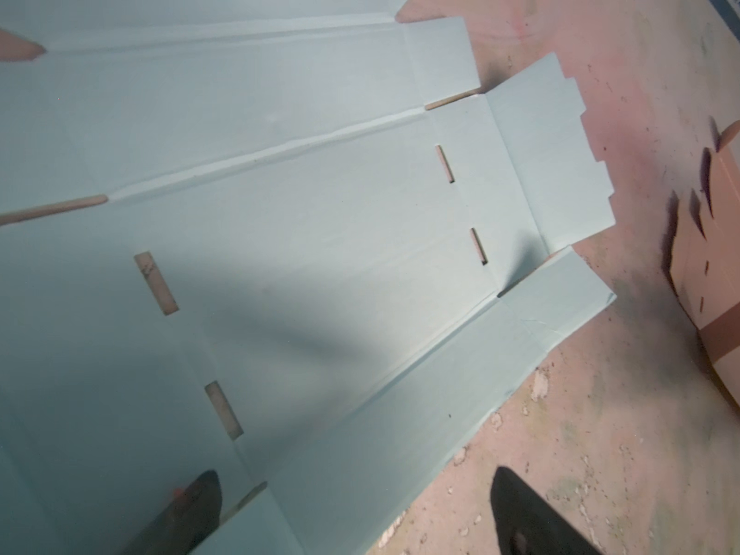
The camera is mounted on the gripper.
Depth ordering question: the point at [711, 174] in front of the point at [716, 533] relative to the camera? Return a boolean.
false
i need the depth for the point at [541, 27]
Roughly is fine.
25cm
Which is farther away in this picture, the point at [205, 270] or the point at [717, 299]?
the point at [717, 299]
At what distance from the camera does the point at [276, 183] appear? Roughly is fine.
13cm
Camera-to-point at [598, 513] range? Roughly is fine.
20cm
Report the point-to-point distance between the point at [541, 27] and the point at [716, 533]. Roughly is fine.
44cm
